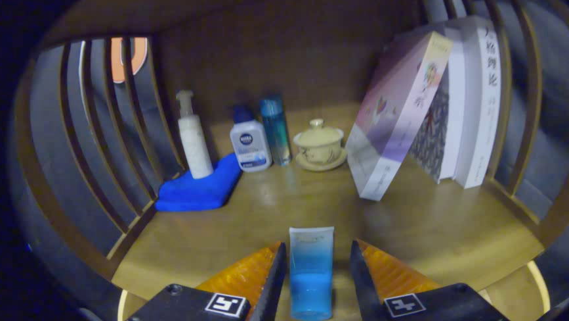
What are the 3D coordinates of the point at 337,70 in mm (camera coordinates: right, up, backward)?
(85, 177, -323)

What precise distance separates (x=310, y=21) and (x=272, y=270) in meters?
0.389

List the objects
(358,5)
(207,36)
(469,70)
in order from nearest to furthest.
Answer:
(469,70)
(358,5)
(207,36)

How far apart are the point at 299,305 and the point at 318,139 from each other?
262mm

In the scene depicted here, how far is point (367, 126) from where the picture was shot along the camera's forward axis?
0.929 ft

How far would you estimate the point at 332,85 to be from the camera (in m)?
0.338

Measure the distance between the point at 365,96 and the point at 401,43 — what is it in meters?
0.127

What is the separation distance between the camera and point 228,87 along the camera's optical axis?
1.175 feet

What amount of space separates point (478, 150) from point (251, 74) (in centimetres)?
37.8

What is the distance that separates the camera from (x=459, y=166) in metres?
0.213

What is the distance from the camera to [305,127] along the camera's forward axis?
0.382 meters

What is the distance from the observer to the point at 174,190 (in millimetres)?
314

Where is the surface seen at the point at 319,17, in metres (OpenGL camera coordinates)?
(0.044, 0.281, -0.278)

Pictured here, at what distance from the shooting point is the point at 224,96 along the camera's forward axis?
14.49 inches

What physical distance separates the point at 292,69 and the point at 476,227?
37.9cm

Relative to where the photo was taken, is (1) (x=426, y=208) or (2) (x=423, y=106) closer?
(2) (x=423, y=106)

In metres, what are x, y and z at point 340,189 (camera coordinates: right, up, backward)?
(0.078, -0.047, -0.286)

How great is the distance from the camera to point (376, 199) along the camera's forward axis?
0.784 ft

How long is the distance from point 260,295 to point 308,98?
34.2 cm

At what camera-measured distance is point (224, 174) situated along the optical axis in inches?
14.49

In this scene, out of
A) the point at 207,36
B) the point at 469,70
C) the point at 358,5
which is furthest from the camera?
the point at 207,36

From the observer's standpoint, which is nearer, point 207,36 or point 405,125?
point 405,125

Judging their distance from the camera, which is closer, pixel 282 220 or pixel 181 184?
pixel 282 220
